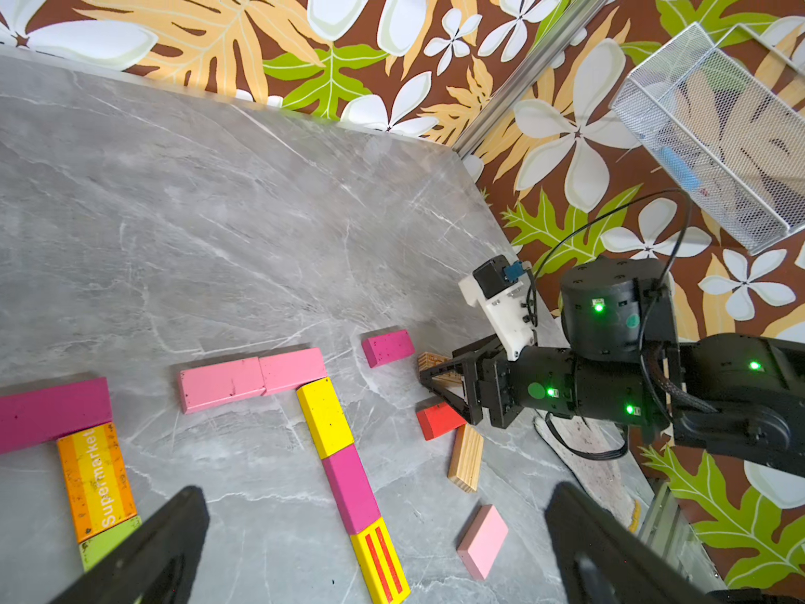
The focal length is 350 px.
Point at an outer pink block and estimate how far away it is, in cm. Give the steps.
Pixel: (479, 547)
Edges: (468, 570), (497, 510)
Size in pixels = sqrt((497 - 468)**2 + (570 - 510)**2) = 67 px
True size ~ 6.2 cm
Distance = focal length * true size / size in pixels = 350 * 6.2 / 67 = 32.4 cm
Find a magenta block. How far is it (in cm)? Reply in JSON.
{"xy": [390, 347], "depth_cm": 38.8}
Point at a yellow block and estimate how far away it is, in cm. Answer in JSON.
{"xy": [317, 395], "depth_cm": 31.5}
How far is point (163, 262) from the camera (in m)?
0.307
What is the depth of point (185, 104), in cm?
40.2
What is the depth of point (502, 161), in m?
0.766
